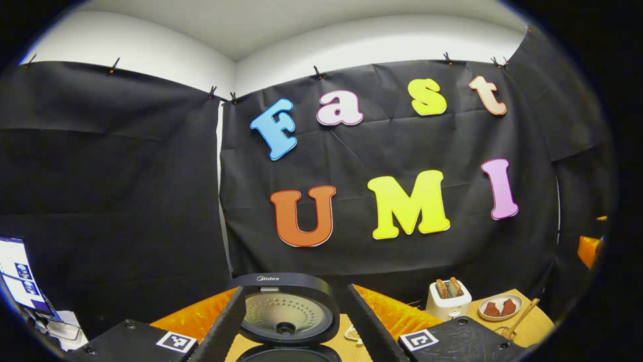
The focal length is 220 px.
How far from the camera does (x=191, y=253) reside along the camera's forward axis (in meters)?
0.793

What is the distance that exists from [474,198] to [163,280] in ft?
4.456

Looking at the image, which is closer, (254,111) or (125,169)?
(125,169)

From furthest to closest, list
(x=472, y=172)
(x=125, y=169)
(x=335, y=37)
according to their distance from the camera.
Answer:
(x=335, y=37) > (x=472, y=172) > (x=125, y=169)

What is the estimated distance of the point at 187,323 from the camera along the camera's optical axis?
0.071 meters

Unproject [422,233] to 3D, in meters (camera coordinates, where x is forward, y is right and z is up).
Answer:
(0.743, 0.402, -0.224)

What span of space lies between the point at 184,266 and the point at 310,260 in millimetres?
580

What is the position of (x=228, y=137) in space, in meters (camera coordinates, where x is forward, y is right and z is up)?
(1.095, -0.514, 0.286)

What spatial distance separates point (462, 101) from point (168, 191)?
1.469 meters

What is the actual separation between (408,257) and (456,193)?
1.150 ft

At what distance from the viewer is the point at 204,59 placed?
1.335 metres

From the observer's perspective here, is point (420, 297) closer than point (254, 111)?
Yes

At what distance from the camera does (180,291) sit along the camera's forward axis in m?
0.673

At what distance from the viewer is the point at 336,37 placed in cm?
134.8

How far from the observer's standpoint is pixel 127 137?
58.0 centimetres

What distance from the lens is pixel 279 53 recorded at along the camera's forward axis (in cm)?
147.1

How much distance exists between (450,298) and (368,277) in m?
0.385

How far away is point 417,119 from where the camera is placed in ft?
2.815

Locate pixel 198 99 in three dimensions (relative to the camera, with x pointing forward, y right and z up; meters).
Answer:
(0.951, -0.656, 0.528)

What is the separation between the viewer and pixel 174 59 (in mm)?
1069

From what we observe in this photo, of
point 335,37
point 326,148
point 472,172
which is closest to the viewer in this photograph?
point 472,172

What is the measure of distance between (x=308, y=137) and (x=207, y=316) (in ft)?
3.181
